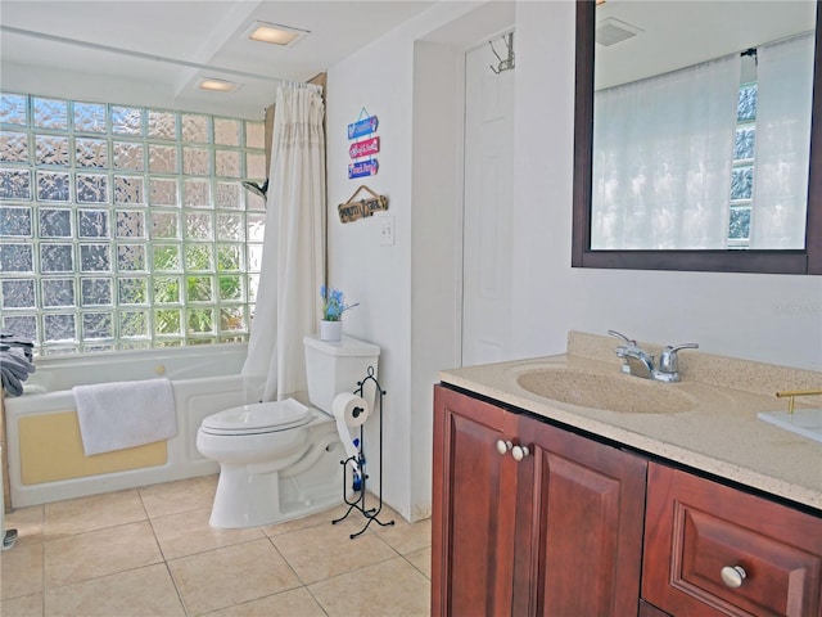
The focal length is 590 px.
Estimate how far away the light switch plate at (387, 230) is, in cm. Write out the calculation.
Edge pixels: (387, 215), (387, 246)
Actual size: about 13.5 cm
Size in the image = 246 - 215 = 31 px
Depth = focal length * actual size / size in the image = 590 * 13.5 / 31 = 256.9 cm
